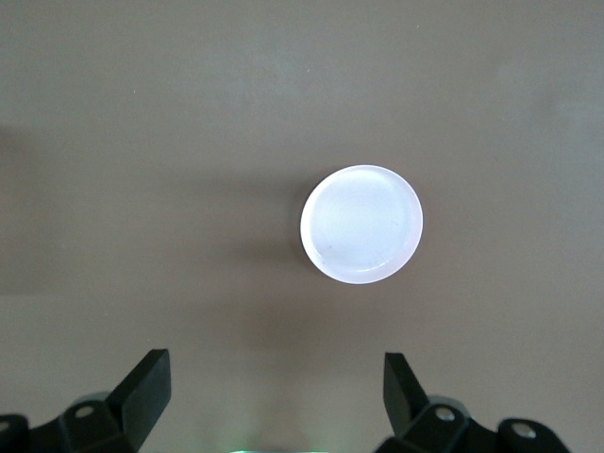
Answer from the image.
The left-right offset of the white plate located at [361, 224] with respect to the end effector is 103 millimeters to the right.
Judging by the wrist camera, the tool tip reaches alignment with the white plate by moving up.
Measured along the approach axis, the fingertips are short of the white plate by 403 millimeters.
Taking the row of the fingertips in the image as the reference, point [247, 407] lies below it.
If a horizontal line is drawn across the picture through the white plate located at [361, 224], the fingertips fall below it.
